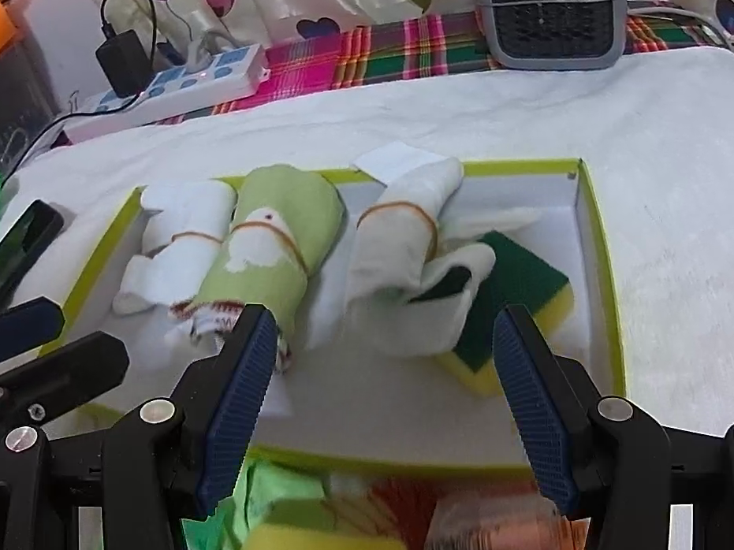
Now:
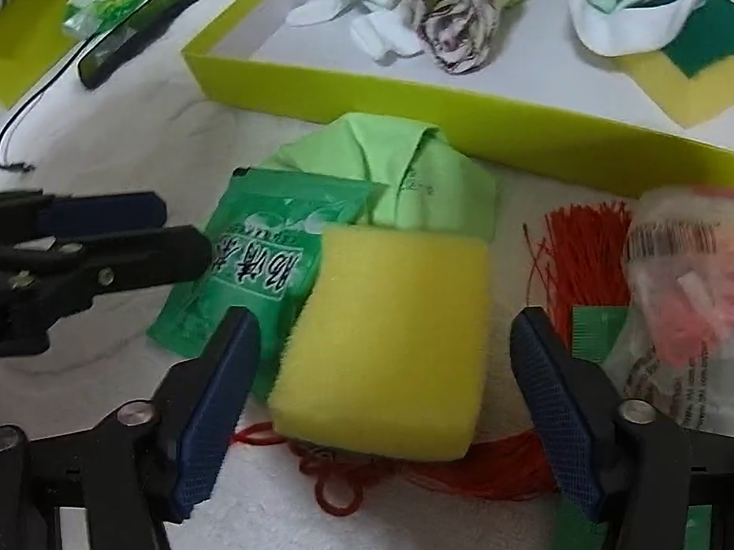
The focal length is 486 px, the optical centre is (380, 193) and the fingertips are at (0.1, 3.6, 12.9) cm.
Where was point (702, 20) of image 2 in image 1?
[488, 293]
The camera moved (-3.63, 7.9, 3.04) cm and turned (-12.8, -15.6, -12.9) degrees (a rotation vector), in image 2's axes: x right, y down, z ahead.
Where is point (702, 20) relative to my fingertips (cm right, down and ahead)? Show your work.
In image 1: (488, 293)
Lens distortion: too large to triangulate
Estimated depth ≈ 14.6 cm
Right of the camera ≈ 12.2 cm
Down from the camera ≈ -6.6 cm
Offset = (right, down, depth) - fingertips = (12.2, -6.6, 14.6) - (0.1, 3.6, 12.9) = (12.1, -10.2, 1.7) cm
Between the fingers? no
